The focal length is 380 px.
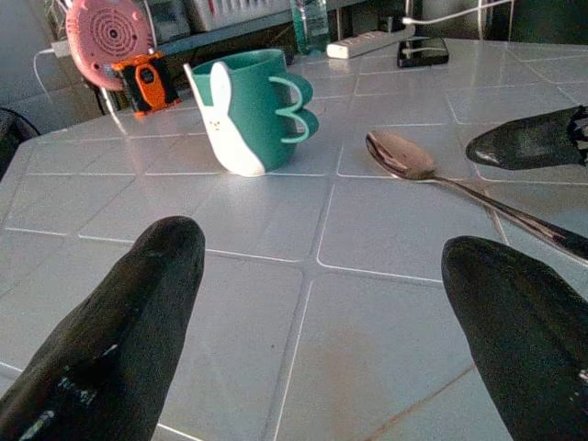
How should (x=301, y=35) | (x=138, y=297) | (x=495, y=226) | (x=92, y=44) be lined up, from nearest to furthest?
(x=138, y=297) → (x=495, y=226) → (x=92, y=44) → (x=301, y=35)

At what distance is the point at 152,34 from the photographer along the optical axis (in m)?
0.590

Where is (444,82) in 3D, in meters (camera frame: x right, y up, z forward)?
(0.178, 0.165, 0.444)

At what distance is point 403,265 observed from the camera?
201 millimetres

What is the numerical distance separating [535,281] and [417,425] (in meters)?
0.089

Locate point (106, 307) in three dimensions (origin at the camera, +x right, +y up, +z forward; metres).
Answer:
(-0.032, -0.015, 0.063)

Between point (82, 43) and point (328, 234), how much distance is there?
20.66 inches

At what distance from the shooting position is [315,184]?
0.957 feet

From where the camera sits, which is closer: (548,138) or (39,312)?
(548,138)

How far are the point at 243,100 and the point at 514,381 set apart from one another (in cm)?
24.7

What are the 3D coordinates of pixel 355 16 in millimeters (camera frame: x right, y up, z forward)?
(152, 528, 959)

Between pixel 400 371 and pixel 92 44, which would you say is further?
pixel 92 44

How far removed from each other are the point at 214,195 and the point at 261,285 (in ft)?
0.410

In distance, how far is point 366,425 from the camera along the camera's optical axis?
13.6 cm

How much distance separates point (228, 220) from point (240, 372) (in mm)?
128

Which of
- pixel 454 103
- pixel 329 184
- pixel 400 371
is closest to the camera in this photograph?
pixel 400 371

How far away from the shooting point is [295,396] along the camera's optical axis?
0.151 m

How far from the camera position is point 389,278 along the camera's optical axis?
19.5 centimetres

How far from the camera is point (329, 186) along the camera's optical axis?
0.284 meters

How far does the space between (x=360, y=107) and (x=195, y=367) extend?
337 millimetres

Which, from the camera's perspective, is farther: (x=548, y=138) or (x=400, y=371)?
(x=548, y=138)

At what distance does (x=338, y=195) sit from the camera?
27.1cm

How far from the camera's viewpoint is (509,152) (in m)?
0.207
